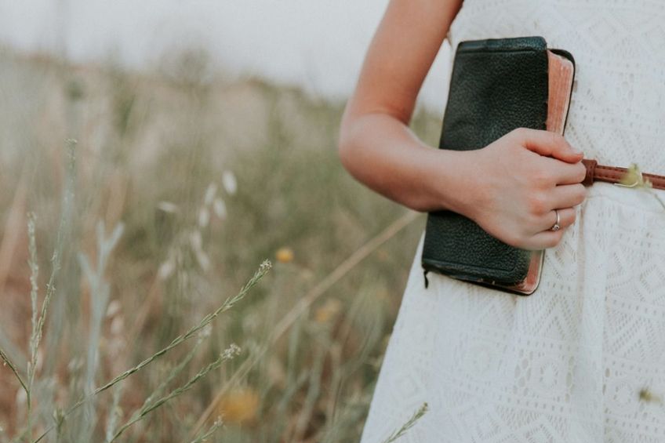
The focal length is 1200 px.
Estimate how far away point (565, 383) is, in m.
1.021
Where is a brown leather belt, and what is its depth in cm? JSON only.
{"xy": [652, 178], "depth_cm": 103.6}
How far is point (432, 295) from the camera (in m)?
1.131
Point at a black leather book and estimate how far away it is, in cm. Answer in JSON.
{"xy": [479, 122], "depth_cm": 105.3}
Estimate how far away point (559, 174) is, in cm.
98.1
